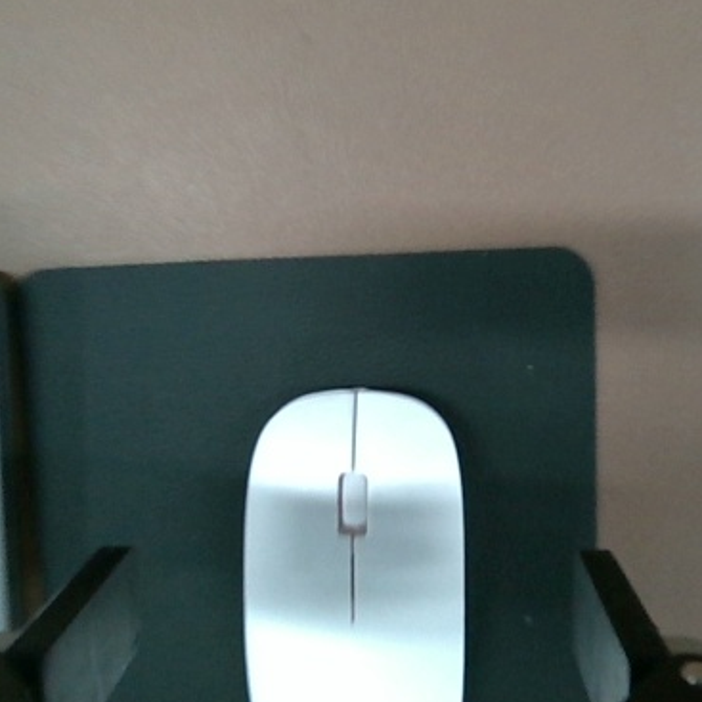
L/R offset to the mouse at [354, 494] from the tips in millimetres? Roughly 2 mm left for the mouse.
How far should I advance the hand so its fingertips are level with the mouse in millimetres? Close to 30 mm.
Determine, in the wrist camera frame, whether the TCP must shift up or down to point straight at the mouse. Up, in its own frame.
